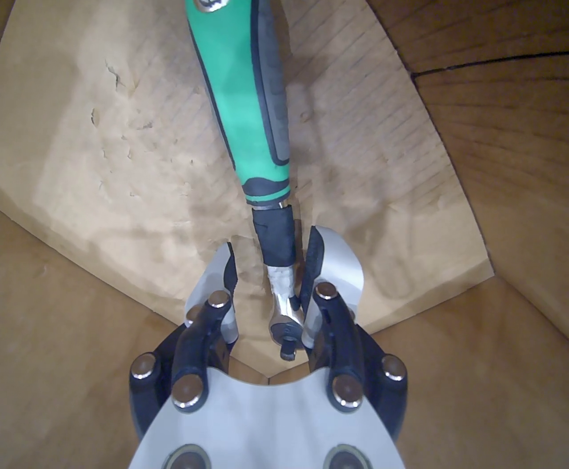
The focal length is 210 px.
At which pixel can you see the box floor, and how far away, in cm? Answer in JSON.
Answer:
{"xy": [111, 146], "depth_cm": 12.3}

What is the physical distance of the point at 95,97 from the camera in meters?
0.11

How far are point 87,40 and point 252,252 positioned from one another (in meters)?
0.15

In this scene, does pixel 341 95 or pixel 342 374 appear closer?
pixel 342 374

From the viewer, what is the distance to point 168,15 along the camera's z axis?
3.55 inches

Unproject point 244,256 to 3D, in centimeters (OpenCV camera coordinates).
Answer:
(-2.7, 1.9, 16.2)

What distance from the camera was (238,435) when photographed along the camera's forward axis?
0.192 feet

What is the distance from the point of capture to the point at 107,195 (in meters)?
0.14

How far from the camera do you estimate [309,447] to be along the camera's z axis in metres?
0.06

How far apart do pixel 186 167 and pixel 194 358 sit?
104mm

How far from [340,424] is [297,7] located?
155 mm

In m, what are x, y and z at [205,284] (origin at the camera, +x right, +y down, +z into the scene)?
(-0.033, 0.023, 0.096)

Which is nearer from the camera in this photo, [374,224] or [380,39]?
[380,39]

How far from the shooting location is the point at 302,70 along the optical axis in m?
0.10

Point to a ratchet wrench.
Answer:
(243,88)

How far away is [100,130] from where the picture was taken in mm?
118

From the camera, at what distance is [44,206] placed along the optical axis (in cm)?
14.1

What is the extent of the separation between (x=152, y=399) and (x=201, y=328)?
26mm
